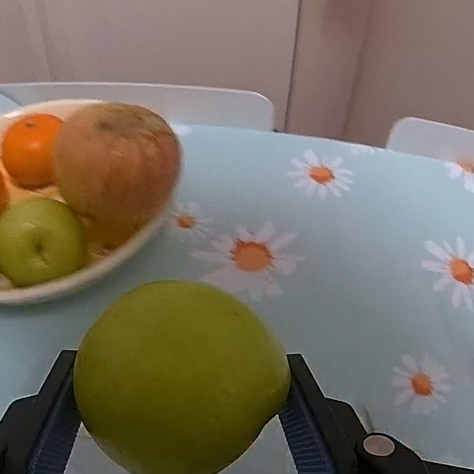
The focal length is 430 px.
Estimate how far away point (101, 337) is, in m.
0.09
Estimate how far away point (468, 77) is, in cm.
46.8
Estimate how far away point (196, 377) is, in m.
0.08
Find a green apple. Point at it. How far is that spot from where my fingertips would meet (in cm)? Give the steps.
Where the fingertips would meet: pixel (181, 363), depth ≈ 13.1 cm
Green apple: pixel (180, 374), depth ≈ 8.2 cm
Forward = object depth - fingertip depth = 8.2 - 13.1 = -4.9 cm
Right of the fingertips ≈ 0.0 cm
Down from the fingertips ≈ -1.1 cm
Total distance = √(forward² + right² + down²) = √((-4.9)² + 0.0² + (-1.1)²) = 5.0 cm
